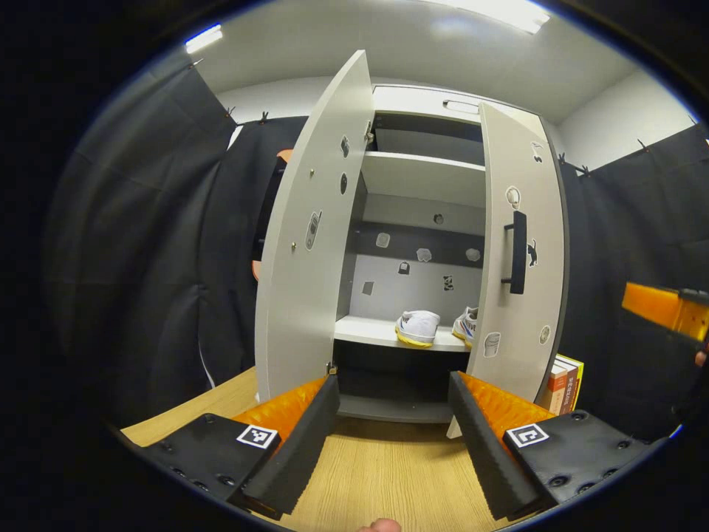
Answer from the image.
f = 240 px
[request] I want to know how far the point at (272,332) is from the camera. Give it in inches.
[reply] I'd say 8.7 inches.
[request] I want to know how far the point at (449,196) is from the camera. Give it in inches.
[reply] I'd say 25.6 inches.
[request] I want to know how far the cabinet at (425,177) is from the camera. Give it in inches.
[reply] I'd say 22.6 inches.
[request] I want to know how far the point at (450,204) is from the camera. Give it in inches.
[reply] I'd say 27.1 inches.
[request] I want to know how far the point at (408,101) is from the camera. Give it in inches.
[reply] I'd say 19.5 inches.
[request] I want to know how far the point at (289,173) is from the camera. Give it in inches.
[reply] I'd say 9.0 inches.
